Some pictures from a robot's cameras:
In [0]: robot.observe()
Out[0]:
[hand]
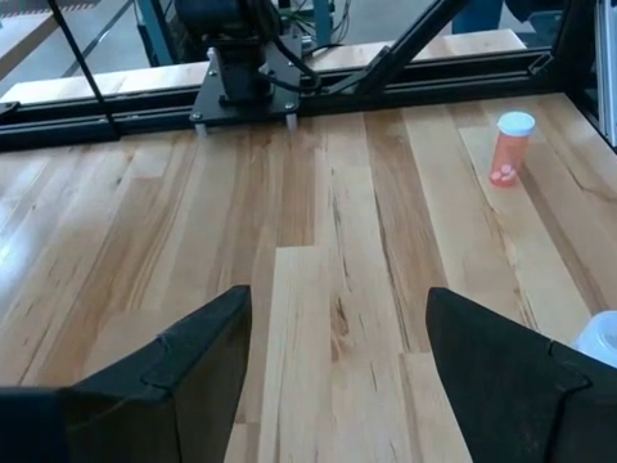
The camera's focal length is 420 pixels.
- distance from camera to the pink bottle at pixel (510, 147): 35.6 cm
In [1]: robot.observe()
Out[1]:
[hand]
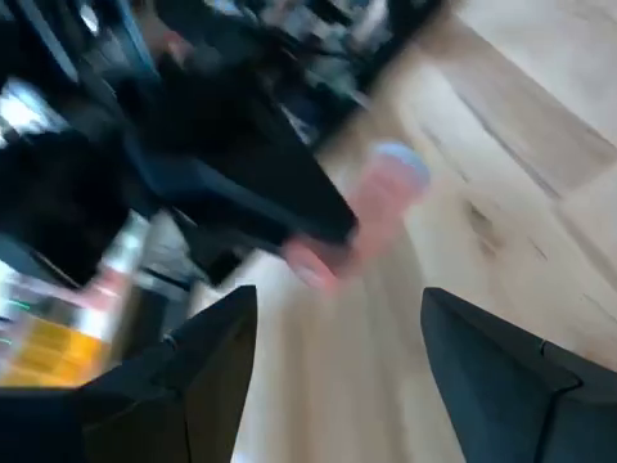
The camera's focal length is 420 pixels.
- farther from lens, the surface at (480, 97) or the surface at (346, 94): The surface at (346, 94)
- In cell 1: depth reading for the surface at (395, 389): 26.9 cm
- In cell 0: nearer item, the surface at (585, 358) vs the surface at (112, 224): The surface at (585, 358)
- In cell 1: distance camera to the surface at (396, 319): 29.7 cm
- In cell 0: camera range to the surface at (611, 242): 32.5 cm
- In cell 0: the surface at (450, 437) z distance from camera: 24.2 cm
